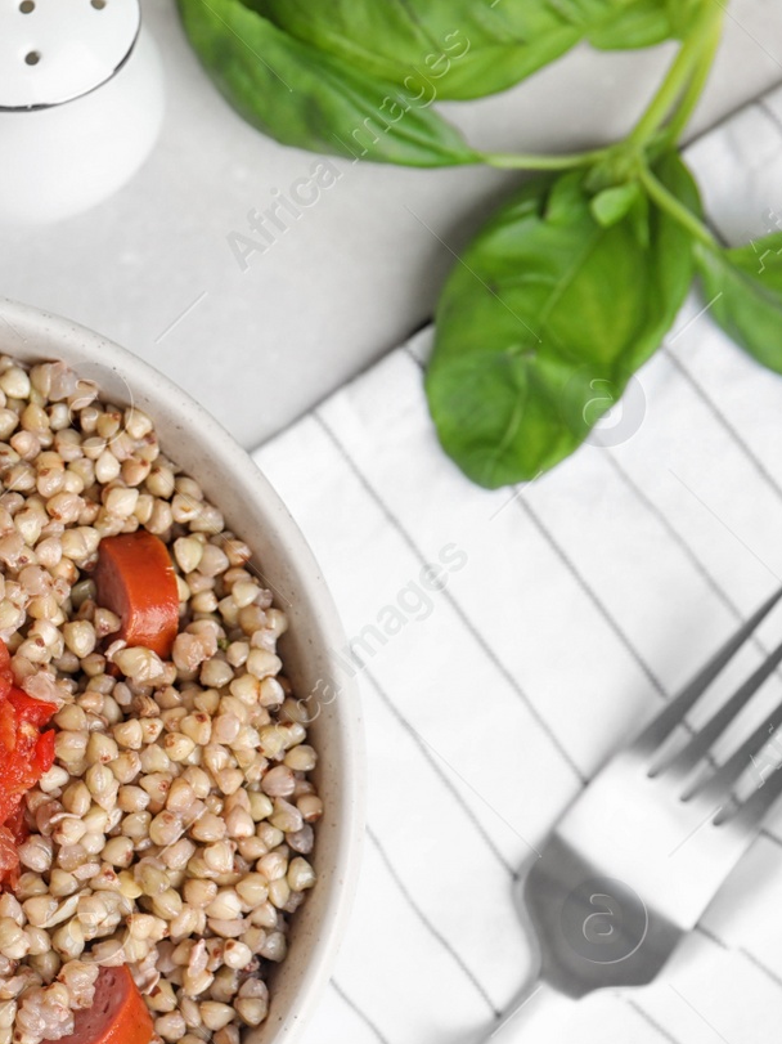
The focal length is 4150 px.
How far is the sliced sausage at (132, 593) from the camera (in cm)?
71.3
